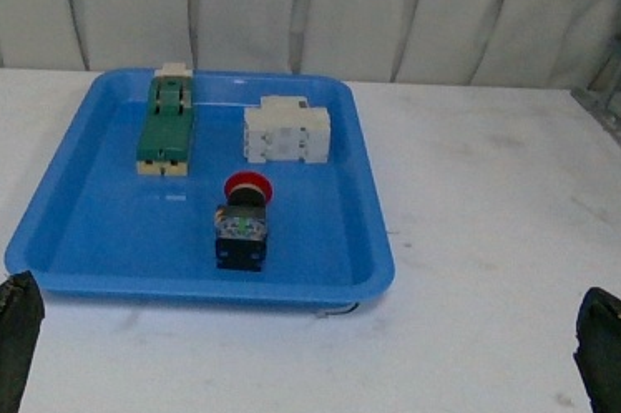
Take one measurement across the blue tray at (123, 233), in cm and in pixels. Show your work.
Actual size ≈ 26.3 cm
Edges: (43, 177), (378, 198)
Apparent size = √((378 − 43)² + (198 − 177)²) = 336 px
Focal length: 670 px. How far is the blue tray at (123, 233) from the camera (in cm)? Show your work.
Distance = focal length × actual size / apparent size = 670 × 26.3 / 336 = 52.4 cm
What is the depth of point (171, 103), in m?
0.613
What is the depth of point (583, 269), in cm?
49.8
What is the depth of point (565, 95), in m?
0.740
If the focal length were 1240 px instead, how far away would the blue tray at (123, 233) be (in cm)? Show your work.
Distance = focal length × actual size / apparent size = 1240 × 26.3 / 336 = 97.1 cm
